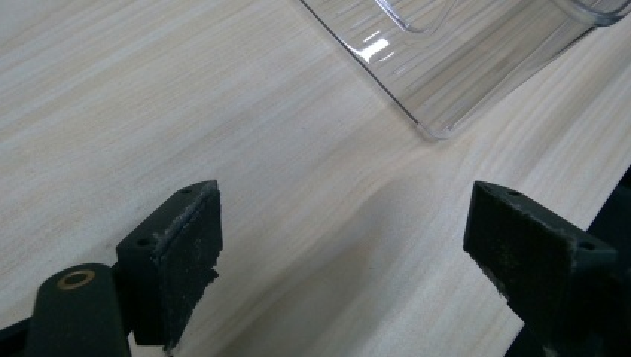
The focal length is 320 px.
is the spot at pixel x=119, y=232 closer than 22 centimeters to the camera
yes
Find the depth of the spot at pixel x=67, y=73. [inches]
It's about 5.2 inches away.
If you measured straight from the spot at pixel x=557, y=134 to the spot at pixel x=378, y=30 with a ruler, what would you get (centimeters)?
About 10.9 centimeters apart.
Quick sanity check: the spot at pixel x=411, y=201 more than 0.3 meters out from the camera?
no
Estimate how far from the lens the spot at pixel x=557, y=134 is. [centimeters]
About 16.9 centimeters.
